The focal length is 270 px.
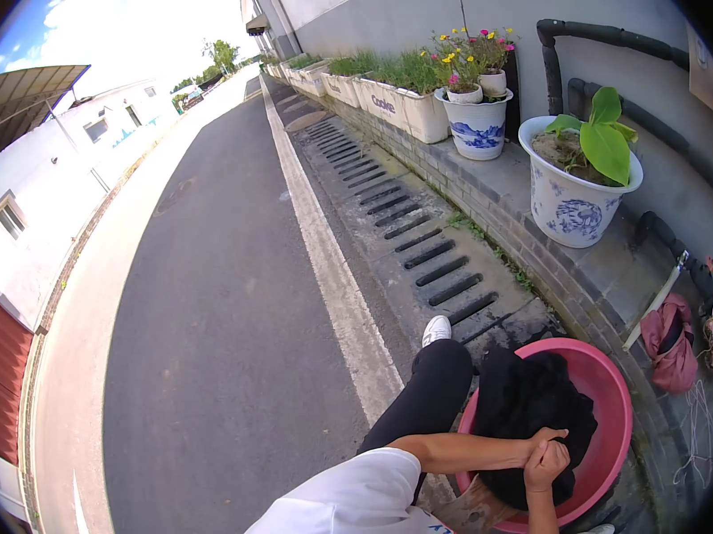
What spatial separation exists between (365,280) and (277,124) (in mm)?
2663

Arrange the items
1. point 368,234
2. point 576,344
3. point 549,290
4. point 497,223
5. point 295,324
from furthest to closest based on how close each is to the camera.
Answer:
point 368,234 → point 295,324 → point 497,223 → point 549,290 → point 576,344

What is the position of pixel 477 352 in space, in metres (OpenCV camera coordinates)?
(0.389, 0.271, 0.786)

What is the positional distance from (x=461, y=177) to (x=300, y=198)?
98.7 cm

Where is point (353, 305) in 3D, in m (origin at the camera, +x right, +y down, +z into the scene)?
(-0.012, 0.146, 1.036)

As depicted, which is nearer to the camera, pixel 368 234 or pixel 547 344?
pixel 547 344

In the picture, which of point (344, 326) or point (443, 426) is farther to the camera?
point (344, 326)

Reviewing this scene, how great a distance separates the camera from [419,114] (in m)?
1.036

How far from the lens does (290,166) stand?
76.38 inches

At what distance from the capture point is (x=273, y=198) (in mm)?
1749

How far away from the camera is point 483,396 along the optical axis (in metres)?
0.566

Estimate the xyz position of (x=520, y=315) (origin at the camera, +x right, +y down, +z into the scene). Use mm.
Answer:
(565, 165, 809)

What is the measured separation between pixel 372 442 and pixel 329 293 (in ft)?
2.417

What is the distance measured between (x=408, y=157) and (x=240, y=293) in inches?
45.12

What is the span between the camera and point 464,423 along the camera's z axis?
561 millimetres

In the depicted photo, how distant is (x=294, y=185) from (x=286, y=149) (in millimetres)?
707

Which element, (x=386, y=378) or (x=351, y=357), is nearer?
(x=386, y=378)

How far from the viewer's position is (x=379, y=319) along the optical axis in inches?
38.37

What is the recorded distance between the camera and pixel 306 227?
1.424 m

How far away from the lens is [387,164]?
62.31 inches

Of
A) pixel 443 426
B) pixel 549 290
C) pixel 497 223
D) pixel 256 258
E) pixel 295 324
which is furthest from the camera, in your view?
pixel 256 258

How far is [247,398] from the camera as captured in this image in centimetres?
90.2

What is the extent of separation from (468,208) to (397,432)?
95.2 cm
